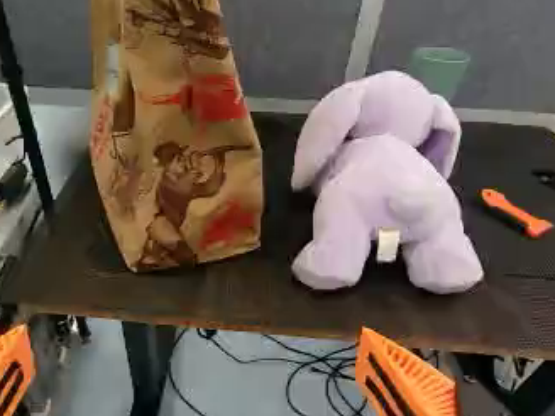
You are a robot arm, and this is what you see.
Prompt: Compare the bag near (175, 146) with the lilac plush toy near (388, 185): which one is closer to the camera?
Response: The bag

Prompt: Compare the dark table near (317, 312) with point (34, 14): which one is closer to the camera?
Response: The dark table near (317, 312)

Prompt: Compare point (36, 288) with point (342, 383): which one is closer to the camera?
Response: Point (36, 288)

Prompt: Compare point (178, 244) with point (246, 339): which one is closer to the camera?
Response: Point (178, 244)

Prompt: depth of point (366, 210)
(in cm) Round it.
Response: 50 centimeters

Prompt: Point (334, 210) — depth in cm? Round it.
Response: 51 centimeters

